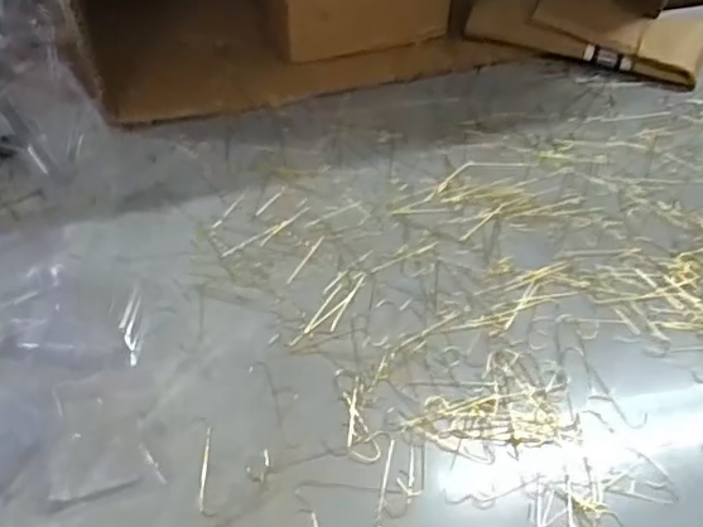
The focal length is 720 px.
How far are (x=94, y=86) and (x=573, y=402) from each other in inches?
16.80

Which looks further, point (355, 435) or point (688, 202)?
point (688, 202)

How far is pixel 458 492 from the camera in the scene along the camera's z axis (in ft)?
1.236

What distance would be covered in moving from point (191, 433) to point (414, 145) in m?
0.310

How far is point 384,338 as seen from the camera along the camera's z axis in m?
0.453

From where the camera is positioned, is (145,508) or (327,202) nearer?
(145,508)

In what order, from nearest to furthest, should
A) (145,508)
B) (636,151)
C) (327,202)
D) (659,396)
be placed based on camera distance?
1. (145,508)
2. (659,396)
3. (327,202)
4. (636,151)

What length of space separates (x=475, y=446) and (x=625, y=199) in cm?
25.5

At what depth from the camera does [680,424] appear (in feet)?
1.375

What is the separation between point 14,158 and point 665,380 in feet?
1.632

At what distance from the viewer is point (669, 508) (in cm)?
38.1

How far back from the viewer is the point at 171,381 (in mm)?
425

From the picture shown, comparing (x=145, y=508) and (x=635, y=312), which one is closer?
(x=145, y=508)

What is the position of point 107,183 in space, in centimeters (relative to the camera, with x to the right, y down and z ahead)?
(-19.1, -6.0, 56.0)

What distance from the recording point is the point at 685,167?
598 mm

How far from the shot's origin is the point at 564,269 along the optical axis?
0.508 m

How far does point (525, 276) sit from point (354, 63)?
284 mm

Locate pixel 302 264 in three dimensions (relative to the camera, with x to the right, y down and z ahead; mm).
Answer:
(-35, 3, 499)

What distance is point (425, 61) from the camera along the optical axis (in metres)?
0.679

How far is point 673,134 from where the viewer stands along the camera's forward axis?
627mm

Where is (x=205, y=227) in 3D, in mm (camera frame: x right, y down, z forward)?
(-108, -24, 525)

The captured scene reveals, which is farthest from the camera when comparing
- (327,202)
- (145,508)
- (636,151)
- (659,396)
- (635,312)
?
(636,151)

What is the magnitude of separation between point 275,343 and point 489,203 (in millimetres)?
202
